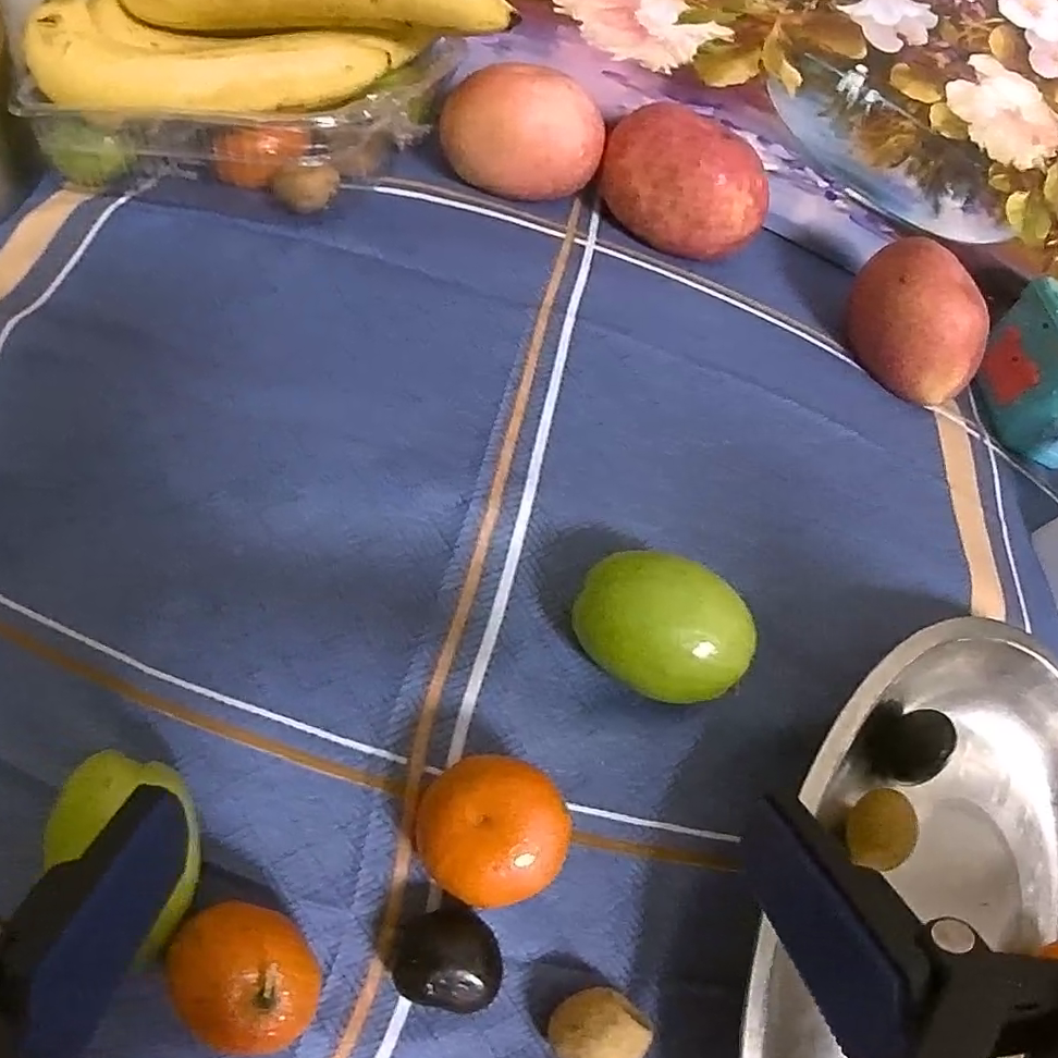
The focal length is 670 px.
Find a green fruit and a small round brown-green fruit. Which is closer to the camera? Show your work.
Green fruit: at (661, 622), depth ~ 16.1 cm
Small round brown-green fruit: at (600, 1035), depth ~ 13.2 cm
Depths: 13.2 < 16.1
Closer: small round brown-green fruit
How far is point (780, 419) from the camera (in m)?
0.233
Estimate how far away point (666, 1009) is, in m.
0.152
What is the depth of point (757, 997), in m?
0.127
